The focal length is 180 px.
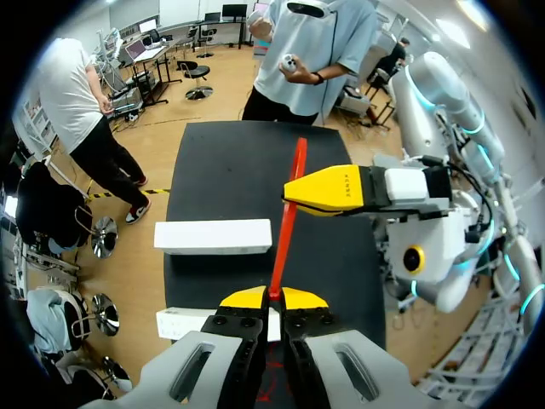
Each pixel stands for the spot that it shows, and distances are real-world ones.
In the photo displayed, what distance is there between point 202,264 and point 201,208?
0.166 m

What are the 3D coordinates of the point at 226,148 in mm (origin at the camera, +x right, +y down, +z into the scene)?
(-178, -222, 610)

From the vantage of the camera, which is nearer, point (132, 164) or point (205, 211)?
point (205, 211)

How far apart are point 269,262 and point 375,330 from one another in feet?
1.466

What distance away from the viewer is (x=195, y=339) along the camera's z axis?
4.6cm

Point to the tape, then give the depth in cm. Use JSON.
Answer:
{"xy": [285, 226], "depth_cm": 11.5}

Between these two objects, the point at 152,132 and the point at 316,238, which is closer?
the point at 316,238

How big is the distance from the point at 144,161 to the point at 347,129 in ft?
7.738

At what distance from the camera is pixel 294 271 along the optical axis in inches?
19.19

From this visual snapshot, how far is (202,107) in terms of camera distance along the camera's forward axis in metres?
1.725

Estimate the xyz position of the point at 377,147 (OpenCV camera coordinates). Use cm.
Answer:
(133.8, -82.3, 201.7)

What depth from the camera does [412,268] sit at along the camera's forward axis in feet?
0.407

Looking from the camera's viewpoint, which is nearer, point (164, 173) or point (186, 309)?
point (186, 309)

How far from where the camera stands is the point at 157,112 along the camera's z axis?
1.612 meters

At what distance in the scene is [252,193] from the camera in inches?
21.97

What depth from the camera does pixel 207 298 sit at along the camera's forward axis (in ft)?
1.361

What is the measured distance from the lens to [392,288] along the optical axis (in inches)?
38.10

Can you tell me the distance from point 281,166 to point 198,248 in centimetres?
39.2
